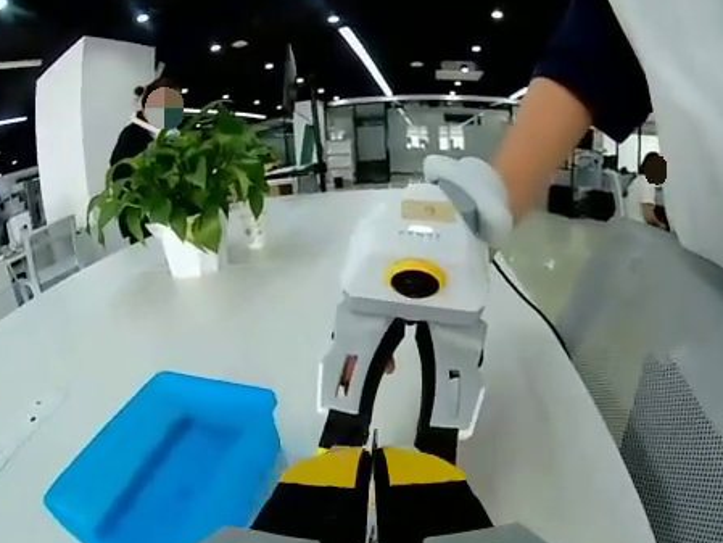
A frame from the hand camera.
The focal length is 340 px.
Query: I need the actual distance from the spot at [641, 429] to the spot at [194, 323], not the on-screen one.
A. 0.280 metres
B. 0.550 metres
C. 0.143 metres
Result: B. 0.550 metres
Query: What's farther from the viewpoint: the spot at [194, 323] or the spot at [640, 440]?
A. the spot at [640, 440]
B. the spot at [194, 323]
Result: B. the spot at [194, 323]
Query: Quick one: how much further out is the spot at [269, 10] than the spot at [575, 89]?
A. 1.233 metres
B. 2.549 metres
Result: B. 2.549 metres
Query: Tell me if the spot at [557, 426] is nearer to the camera than 0.54 metres.
A. Yes
B. No
Result: A. Yes
Query: The spot at [641, 429] — depth?
A. 0.194 metres
B. 0.397 metres
Result: A. 0.194 metres
Query: how far away is the spot at [150, 468] from the camera in this shot
A. 0.921 metres
B. 0.430 metres
C. 0.200 metres
Result: C. 0.200 metres
